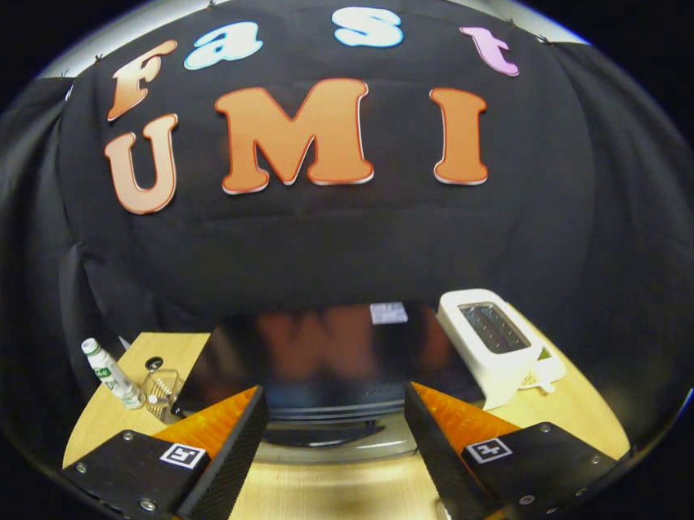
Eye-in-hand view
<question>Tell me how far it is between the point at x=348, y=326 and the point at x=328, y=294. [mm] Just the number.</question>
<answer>362</answer>
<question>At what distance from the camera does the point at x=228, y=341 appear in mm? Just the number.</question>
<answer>291</answer>
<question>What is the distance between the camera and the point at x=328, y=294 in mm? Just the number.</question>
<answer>669</answer>
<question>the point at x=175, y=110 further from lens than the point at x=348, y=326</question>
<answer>yep</answer>
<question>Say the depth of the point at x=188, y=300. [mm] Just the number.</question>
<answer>665</answer>
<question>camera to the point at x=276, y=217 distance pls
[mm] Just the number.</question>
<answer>593</answer>
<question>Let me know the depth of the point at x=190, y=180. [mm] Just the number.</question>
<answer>542</answer>
